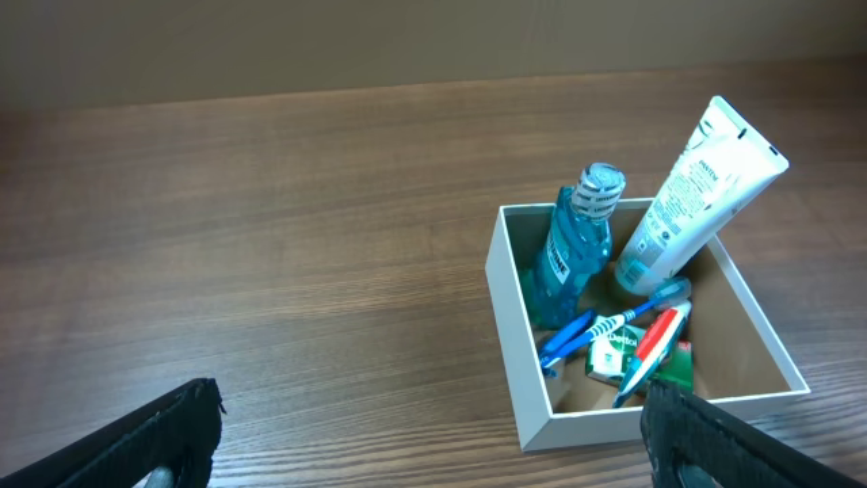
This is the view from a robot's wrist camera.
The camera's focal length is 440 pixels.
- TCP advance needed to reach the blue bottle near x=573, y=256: 23.9 cm
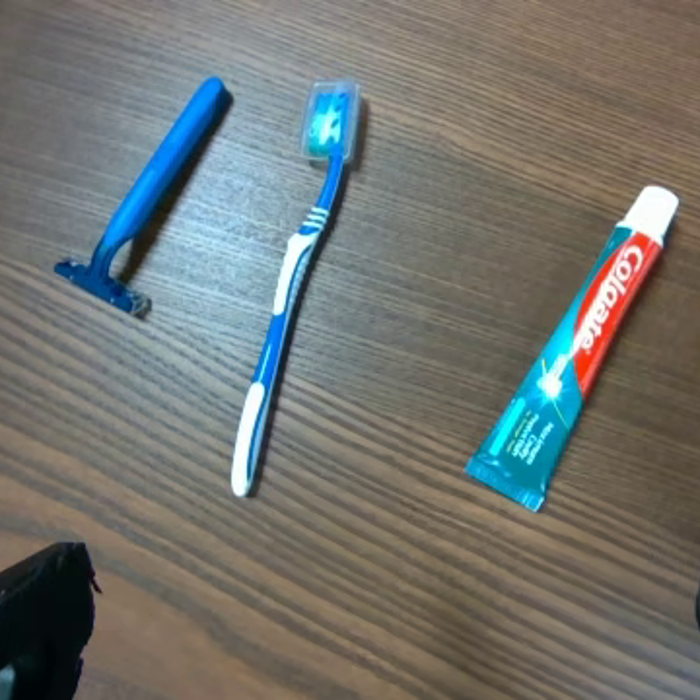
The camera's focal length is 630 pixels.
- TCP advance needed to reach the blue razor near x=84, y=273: 19.3 cm
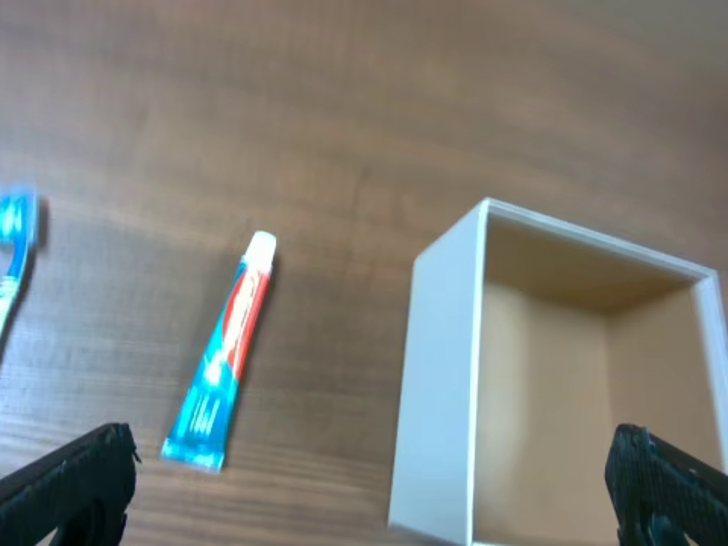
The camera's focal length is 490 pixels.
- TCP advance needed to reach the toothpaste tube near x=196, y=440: 13.9 cm
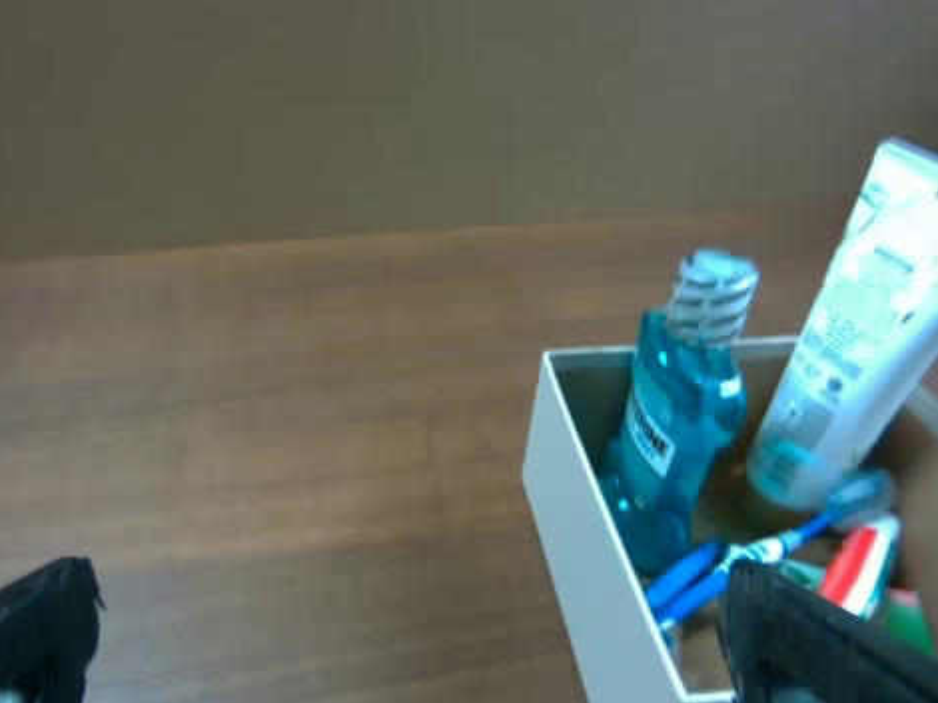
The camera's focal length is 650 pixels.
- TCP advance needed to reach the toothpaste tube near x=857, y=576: 15.8 cm
